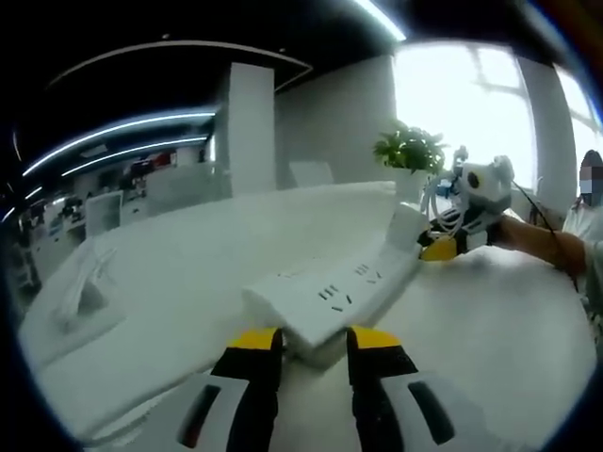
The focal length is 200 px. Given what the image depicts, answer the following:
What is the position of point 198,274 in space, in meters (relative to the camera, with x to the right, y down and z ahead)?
(-0.138, 0.046, 0.216)

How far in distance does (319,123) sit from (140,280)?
126.50 inches

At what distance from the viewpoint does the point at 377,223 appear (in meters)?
0.40

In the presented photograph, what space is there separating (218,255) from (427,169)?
843 mm

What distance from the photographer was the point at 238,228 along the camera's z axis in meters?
0.40

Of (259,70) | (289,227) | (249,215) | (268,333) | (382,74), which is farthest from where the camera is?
(259,70)

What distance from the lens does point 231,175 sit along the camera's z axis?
2385 mm

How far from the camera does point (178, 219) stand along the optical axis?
0.51m

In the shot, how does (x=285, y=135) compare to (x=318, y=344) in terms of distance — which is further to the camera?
(x=285, y=135)

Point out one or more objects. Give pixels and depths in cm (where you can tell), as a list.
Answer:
- white counter (490, 330)
- potted plant (411, 151): 69.8 cm

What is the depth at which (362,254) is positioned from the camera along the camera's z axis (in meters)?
0.19

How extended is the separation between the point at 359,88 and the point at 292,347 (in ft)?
9.70

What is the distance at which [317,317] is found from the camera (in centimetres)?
11.3

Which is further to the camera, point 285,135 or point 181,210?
point 285,135

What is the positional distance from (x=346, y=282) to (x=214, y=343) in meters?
0.11

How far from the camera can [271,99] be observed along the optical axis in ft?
7.91

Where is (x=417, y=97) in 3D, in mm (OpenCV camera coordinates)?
(1216, -1577, 1580)

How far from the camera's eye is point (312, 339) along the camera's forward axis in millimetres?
99
